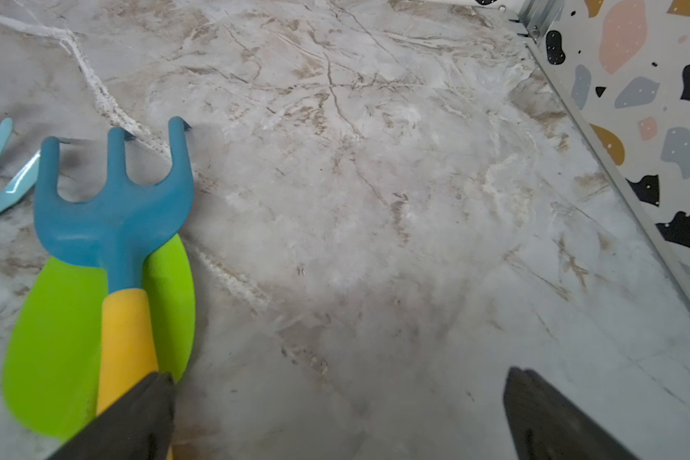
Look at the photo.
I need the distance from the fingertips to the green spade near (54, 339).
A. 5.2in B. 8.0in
A. 5.2in
